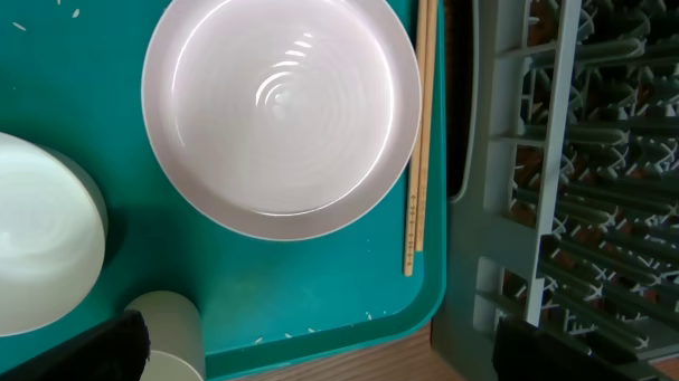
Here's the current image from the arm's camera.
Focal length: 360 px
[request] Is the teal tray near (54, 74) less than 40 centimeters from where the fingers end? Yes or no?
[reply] Yes
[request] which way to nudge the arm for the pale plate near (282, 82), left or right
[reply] Should be left.
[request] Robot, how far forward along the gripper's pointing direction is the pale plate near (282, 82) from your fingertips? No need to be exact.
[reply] 19 centimeters along the approach axis.
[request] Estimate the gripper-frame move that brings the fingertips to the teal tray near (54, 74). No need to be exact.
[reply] It's 17 centimeters left, 5 centimeters up and 16 centimeters forward in the gripper's frame.
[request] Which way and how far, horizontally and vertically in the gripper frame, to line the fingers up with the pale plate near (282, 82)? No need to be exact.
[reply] Go 3 centimeters left and 4 centimeters up.
